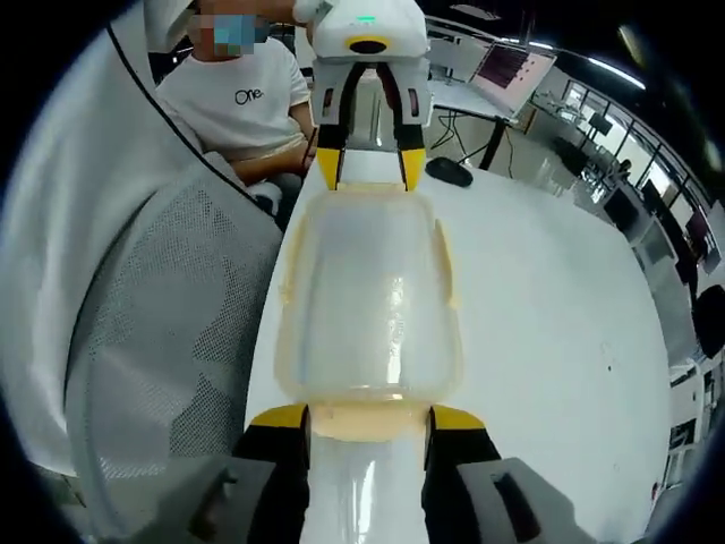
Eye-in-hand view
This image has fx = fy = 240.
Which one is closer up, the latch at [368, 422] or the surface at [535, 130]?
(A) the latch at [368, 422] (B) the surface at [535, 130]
A
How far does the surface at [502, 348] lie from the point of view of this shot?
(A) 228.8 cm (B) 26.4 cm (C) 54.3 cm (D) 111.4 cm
B
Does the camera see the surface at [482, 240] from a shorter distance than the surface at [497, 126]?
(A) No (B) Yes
B
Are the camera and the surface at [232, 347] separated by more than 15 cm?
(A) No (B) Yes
B
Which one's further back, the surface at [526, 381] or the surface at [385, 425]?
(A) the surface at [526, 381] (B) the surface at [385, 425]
A
